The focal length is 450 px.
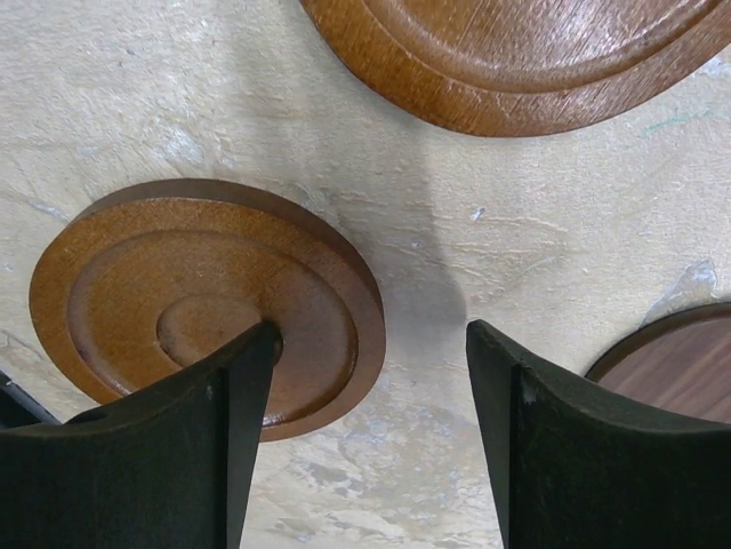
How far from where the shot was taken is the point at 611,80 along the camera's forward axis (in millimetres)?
98

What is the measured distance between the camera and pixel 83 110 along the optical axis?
0.11 meters

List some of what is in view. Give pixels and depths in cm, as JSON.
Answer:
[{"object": "grooved coaster", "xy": [171, 297], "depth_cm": 13.6}]

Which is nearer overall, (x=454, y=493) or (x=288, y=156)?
(x=288, y=156)

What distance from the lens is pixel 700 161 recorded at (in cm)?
12.3

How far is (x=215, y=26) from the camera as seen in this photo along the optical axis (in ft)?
0.32

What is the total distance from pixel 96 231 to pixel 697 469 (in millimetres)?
131

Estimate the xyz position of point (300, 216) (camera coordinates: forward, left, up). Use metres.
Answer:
(0.123, 0.020, 0.017)

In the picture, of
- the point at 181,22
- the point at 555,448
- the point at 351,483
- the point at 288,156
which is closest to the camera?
the point at 555,448

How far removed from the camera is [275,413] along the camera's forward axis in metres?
0.17

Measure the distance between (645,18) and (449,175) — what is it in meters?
0.05

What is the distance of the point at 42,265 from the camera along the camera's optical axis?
12.2 centimetres

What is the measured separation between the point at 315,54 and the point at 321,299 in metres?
0.07

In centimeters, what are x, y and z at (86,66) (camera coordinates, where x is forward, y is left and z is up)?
(10.1, 6.6, 4.9)

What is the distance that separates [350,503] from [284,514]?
1.46 inches

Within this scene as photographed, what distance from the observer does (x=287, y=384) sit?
0.533ft

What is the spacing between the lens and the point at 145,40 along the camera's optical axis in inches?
3.89
